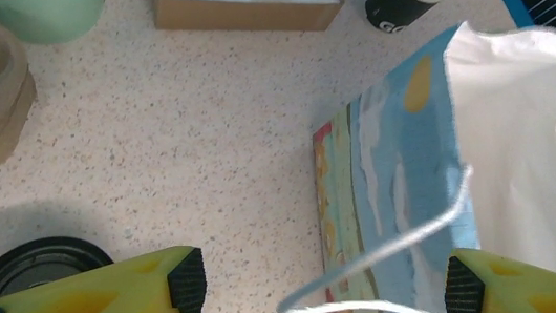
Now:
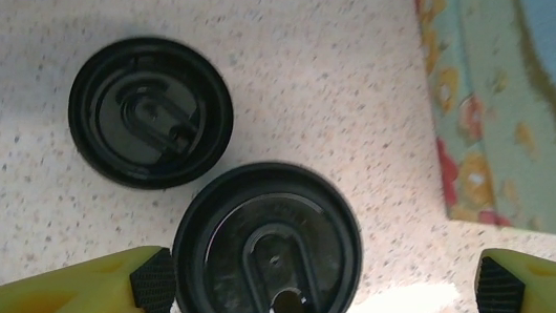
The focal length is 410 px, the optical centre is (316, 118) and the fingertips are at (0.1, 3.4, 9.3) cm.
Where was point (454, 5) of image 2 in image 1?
[331, 174]
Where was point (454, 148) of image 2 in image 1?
[335, 291]
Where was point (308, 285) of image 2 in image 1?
out of view
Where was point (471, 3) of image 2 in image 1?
[338, 180]
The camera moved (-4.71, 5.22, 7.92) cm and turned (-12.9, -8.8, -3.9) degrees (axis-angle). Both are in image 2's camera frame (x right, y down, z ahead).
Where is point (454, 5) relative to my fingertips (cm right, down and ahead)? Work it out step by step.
In image 1: (331, 174)
Lens distortion: small
Corrected for the turn = (331, 174) rotated by (12.9, 8.8, 3.9) degrees = (394, 84)
Parallax in y = 84 − 5 = 79 px
Pixels from centre = 84 − 118 = -34 px
Depth = (focal length × move down − pixels from centre × move ahead) / parallax = (410 × 5.22 − (-34) × 7.92) / 79 = (2140.2 − (-269.28)) / 79 = 2409.48 / 79 = 30.5 cm
Right of the camera = (x − centre x) × depth / focal length = (454 − 316) × 30.5 / 410 = 10.3 cm
Down from the camera = (y − centre y) × depth / focal length = (5 − 118) × 30.5 / 410 = -8.4 cm
From the fingertips = (right, down, depth) − fingertips = (10.3, -8.4, 30.5) − (0.1, 3.4, 9.3) = (10.2, -11.8, 21.2) cm
Is that point where the fingertips would close? no
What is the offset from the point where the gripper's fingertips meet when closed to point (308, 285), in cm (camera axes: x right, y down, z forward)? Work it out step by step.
In image 1: out of view, so can't triangulate
Depth by eye ≈ 17.9 cm
Right of the camera = (x − centre x) × depth / focal length = (308 − 316) × 17.9 / 410 = -0.3 cm
Down from the camera = (y − centre y) × depth / focal length = (285 − 118) × 17.9 / 410 = 7.3 cm
From the fingertips = (right, down, depth) − fingertips = (-0.3, 7.3, 17.9) − (0.1, 3.4, 9.3) = (-0.4, 3.9, 8.6) cm
Is that point where the fingertips would close? no
